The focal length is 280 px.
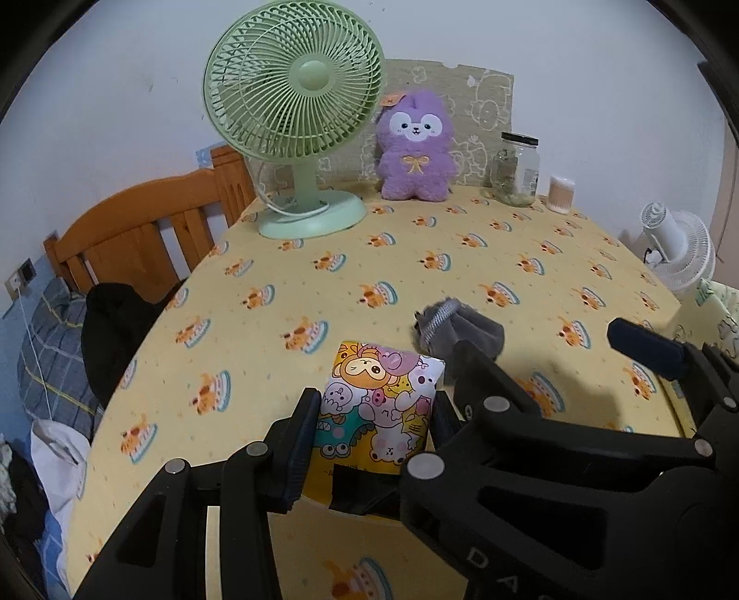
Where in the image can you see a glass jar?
(517, 169)

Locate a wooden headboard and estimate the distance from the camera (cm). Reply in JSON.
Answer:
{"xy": [139, 222], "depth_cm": 51.3}

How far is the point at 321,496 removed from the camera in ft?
0.279

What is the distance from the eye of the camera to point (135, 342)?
0.498 m

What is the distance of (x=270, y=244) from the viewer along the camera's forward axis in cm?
35.7

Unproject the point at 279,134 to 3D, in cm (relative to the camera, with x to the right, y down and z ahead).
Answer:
(-9.8, -19.7, 23.7)

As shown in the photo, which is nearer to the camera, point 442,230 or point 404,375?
point 404,375

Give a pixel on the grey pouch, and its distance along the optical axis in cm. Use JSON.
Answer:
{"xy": [462, 328], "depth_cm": 17.4}

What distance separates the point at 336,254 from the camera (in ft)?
1.055

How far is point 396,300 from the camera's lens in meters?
0.253

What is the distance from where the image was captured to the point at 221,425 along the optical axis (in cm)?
16.2

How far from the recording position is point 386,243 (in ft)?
1.111

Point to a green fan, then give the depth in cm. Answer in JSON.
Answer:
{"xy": [296, 93], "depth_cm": 20.8}

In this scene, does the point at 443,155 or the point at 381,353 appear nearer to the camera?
the point at 381,353

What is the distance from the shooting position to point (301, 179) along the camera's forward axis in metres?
0.369

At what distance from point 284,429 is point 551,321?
0.782 feet

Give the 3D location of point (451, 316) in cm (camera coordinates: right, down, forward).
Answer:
(5.1, -0.4, 18.0)

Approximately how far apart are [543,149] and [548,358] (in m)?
0.556

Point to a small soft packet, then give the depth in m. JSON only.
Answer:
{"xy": [379, 406], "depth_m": 0.107}

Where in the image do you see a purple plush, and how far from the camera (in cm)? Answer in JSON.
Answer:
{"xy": [414, 148], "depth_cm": 40.6}

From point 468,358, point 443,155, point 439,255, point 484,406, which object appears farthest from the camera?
point 443,155

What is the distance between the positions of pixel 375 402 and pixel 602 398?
18.1cm

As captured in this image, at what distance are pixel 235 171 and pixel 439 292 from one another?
1.614ft
